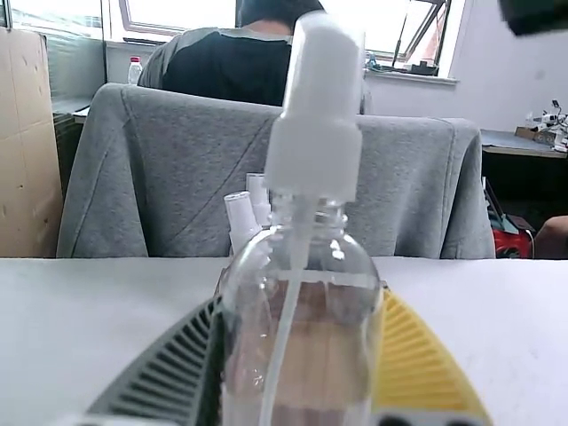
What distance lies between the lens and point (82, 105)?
144.8 cm

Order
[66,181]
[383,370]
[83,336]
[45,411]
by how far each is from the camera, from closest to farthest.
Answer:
1. [383,370]
2. [45,411]
3. [83,336]
4. [66,181]

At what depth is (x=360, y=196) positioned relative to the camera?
48.0 centimetres

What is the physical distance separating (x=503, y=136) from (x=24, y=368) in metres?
2.171

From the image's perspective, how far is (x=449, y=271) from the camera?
505 mm

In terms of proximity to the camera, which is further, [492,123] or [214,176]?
[492,123]

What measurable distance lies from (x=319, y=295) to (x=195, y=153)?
340mm

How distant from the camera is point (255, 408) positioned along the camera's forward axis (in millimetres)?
127

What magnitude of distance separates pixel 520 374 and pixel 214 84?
56.2cm

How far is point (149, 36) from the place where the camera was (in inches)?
71.05

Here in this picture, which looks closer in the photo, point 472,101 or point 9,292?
point 9,292

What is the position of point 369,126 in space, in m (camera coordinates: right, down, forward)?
(0.095, -0.098, 0.450)

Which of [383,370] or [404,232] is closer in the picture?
[383,370]

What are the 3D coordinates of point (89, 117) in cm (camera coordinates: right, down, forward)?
(-21.4, -10.5, 43.8)

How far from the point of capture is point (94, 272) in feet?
1.396

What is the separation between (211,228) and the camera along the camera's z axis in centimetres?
46.4

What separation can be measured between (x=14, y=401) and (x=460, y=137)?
50.4cm

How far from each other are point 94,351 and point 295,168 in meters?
0.279

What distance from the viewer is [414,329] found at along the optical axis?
127 millimetres

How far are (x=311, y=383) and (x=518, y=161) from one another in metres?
1.959

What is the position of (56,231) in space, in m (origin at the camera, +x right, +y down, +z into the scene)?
(-0.654, 0.050, 1.150)

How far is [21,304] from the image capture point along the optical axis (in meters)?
0.364

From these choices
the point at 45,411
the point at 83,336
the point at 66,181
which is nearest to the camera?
the point at 45,411
